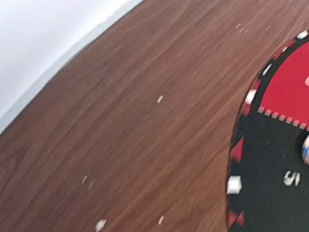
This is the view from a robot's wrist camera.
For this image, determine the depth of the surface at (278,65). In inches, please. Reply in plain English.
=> The distance between the lens and the surface at (278,65) is 11.0 in.
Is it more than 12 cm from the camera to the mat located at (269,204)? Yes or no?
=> yes
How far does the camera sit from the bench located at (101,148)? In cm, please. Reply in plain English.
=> The bench located at (101,148) appears at a camera distance of 26.3 cm.
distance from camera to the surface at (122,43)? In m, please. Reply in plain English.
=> Relative to the camera, the surface at (122,43) sits at a depth of 0.335 m.
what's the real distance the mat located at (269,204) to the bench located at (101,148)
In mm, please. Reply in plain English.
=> The distance from the mat located at (269,204) to the bench located at (101,148) is 166 mm.
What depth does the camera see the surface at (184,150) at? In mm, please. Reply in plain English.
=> The surface at (184,150) is at a depth of 249 mm.
